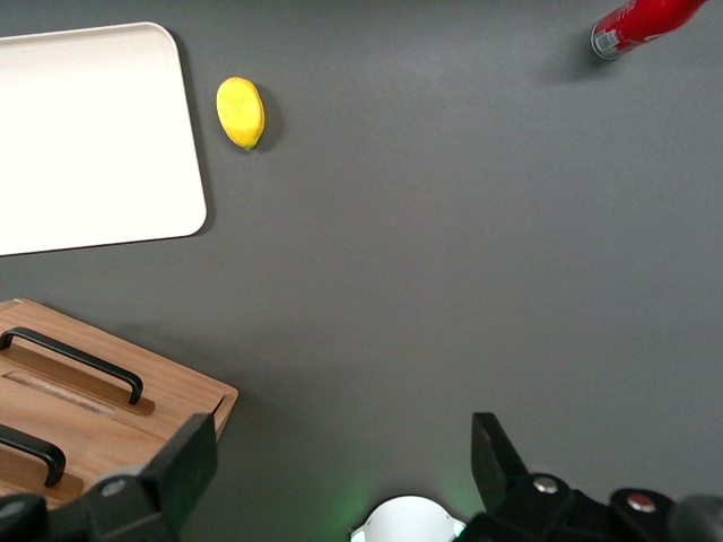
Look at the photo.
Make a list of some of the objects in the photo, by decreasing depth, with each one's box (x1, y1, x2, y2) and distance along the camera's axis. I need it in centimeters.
- white tray: [0, 23, 206, 255], 57.2 cm
- yellow lemon: [217, 77, 264, 150], 53.4 cm
- wooden drawer box: [0, 299, 237, 506], 50.4 cm
- red bottle: [591, 0, 707, 60], 46.4 cm

